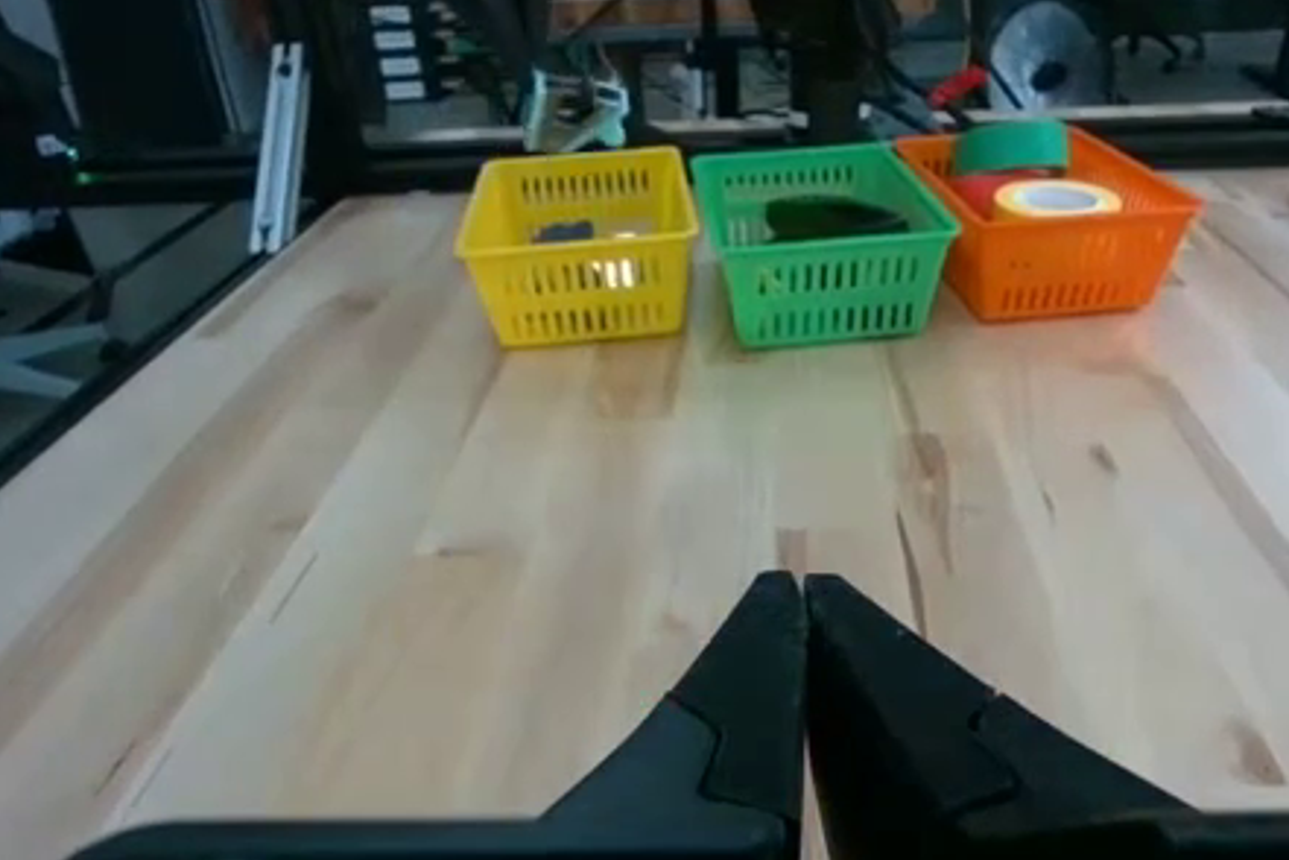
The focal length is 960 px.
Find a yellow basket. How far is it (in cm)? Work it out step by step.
Position in the image: (600, 288)
Edges: (460, 257), (693, 239)
Span in the image = √((693 − 460)² + (257 − 239)²) = 234 px
True span ≈ 10.5 cm
Depth = focal length × true span / span in the image = 960 × 10.5 / 234 = 43.1 cm
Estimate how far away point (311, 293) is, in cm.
53.7
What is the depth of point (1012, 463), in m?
0.365
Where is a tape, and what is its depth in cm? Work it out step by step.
Position in the image: (1036, 200)
Edges: (995, 198), (1120, 198)
Span in the image = 1120 − 995 = 125 px
True span ≈ 6.1 cm
Depth = focal length × true span / span in the image = 960 × 6.1 / 125 = 46.8 cm
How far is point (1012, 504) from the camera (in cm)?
34.4
